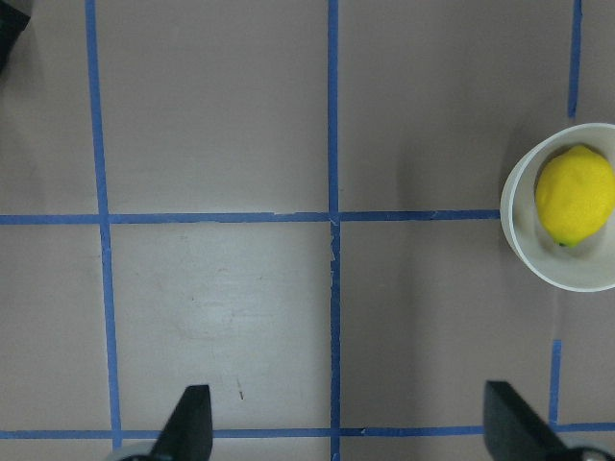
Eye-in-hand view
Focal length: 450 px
Q: What's the camera depth reading for the spot at <428, 181>? Tell me briefly.
A: Around 462 mm.
Q: distance camera the spot at <354, 262>
Tell me briefly.
A: Depth: 472 mm.
Q: Less than 360 mm from the camera: is that where the spot at <93, 432> is? Yes or no?
A: No
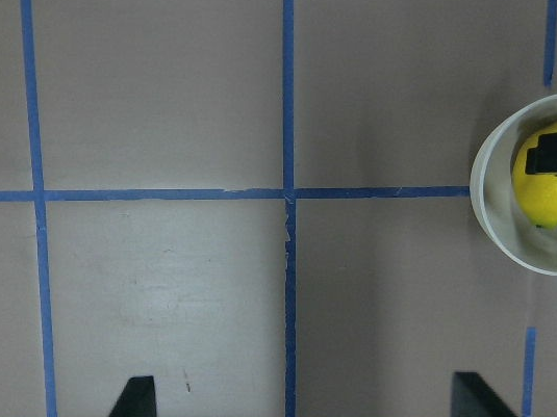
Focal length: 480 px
Q: What's the camera depth reading for the spot at <271, 347>? Tell me briefly.
A: Around 483 mm.
Q: distance camera the spot at <110, 360>
Tell me briefly.
A: Depth: 479 mm.
Q: Less than 200 mm from the camera: is that where the spot at <515, 208> is? Yes or no?
A: No
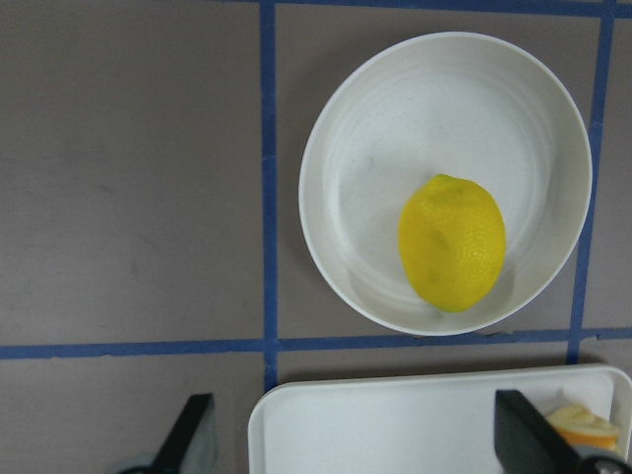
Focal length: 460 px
Q: What's the camera depth reading for the spot at <284, 127>? Tell me briefly.
A: Around 309 mm.
Q: distance camera the spot at <141, 398>
Tell me briefly.
A: Depth: 335 mm.
Q: Less than 610 mm from the camera: is that where the spot at <481, 276> is? Yes or no?
A: Yes
